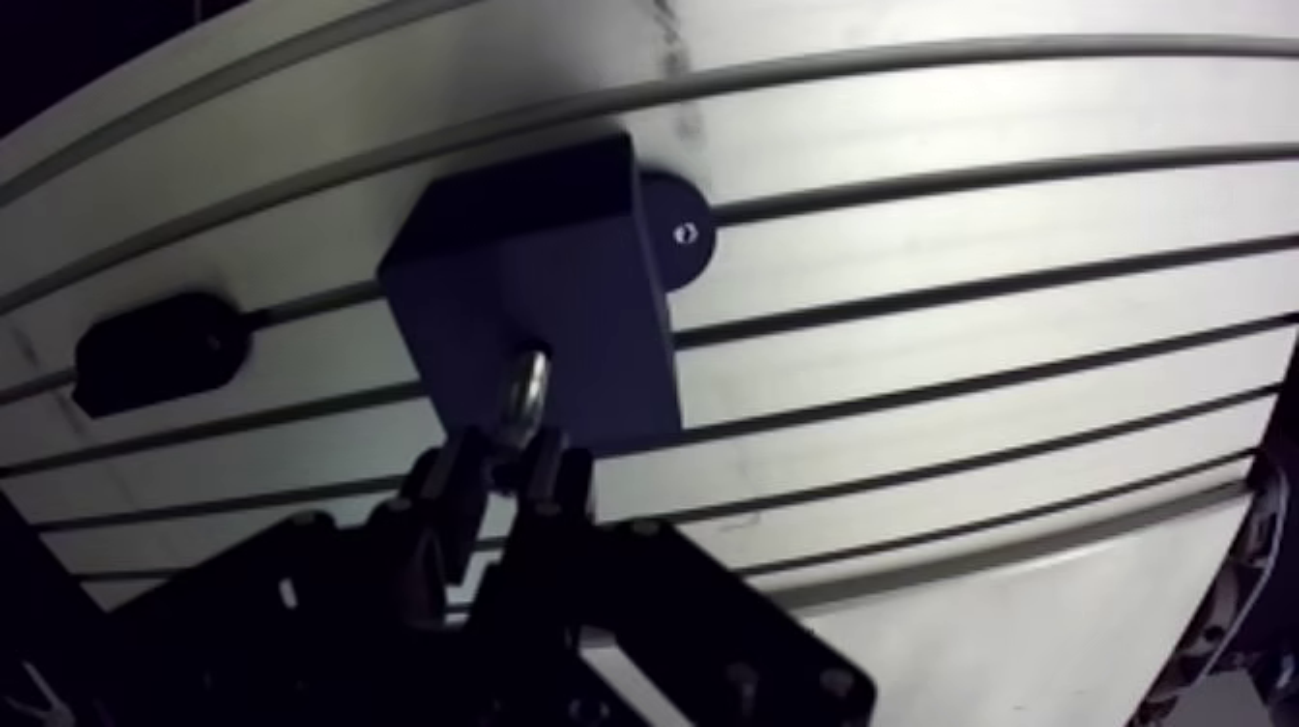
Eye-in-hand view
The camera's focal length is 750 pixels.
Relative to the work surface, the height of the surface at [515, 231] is 6.5 centimetres.
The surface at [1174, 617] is 1.7 centimetres above the work surface.
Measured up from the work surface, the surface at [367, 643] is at 19.4 centimetres.
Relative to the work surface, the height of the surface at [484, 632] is 19.0 centimetres.
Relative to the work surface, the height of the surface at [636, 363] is 7.1 centimetres.
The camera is 24.8 centimetres above the work surface.
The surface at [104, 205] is 0.0 centimetres above the work surface.
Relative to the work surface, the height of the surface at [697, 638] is 18.5 centimetres.
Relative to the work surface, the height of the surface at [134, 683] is 20.4 centimetres.
